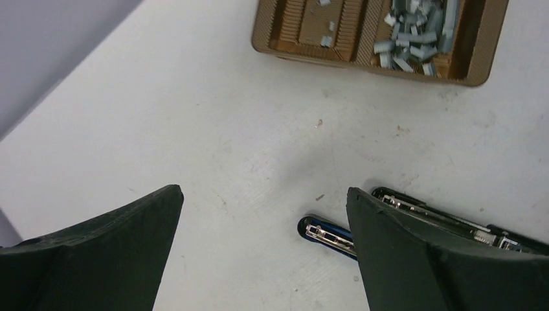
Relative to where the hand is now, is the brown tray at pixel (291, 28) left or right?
Right
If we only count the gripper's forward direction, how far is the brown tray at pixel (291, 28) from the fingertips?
25.7 cm
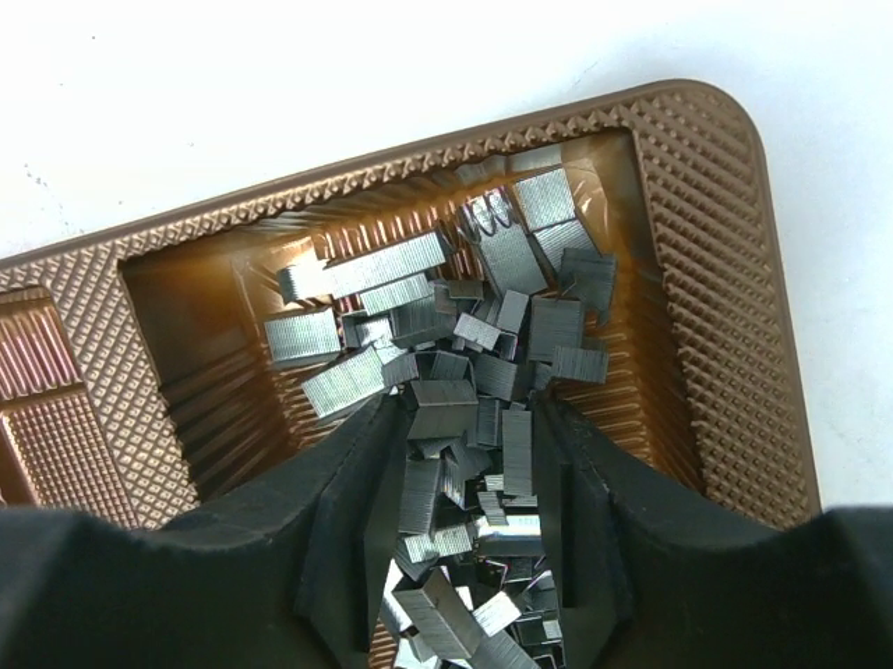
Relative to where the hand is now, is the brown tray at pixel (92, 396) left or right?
Left
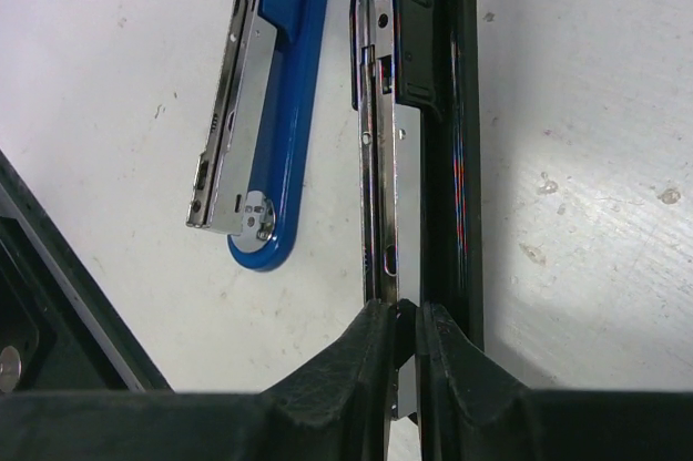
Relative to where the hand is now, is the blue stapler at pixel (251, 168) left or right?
Left
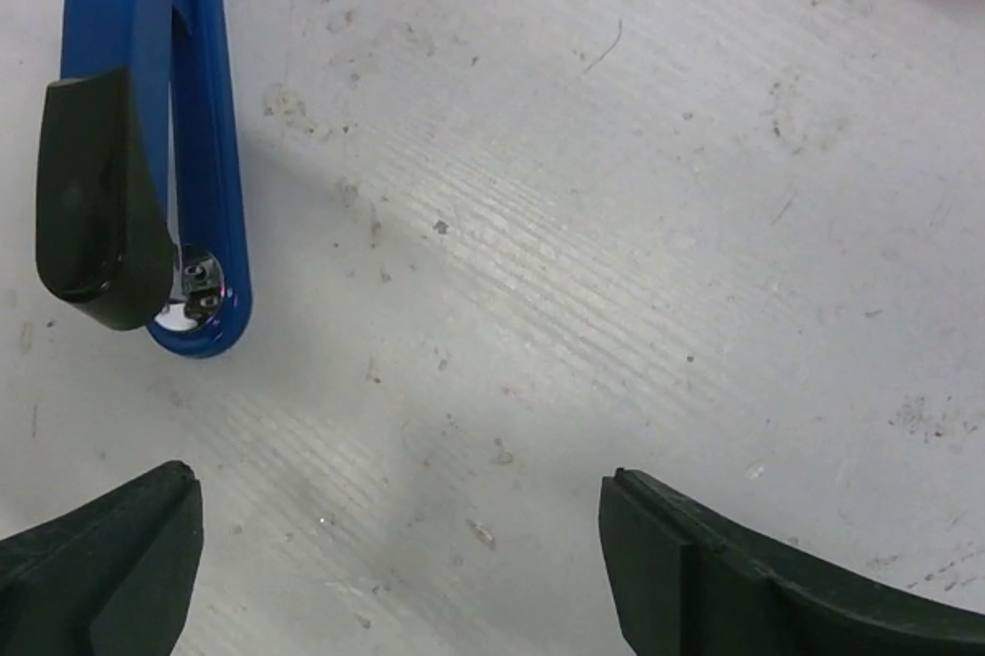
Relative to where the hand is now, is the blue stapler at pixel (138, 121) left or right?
Left
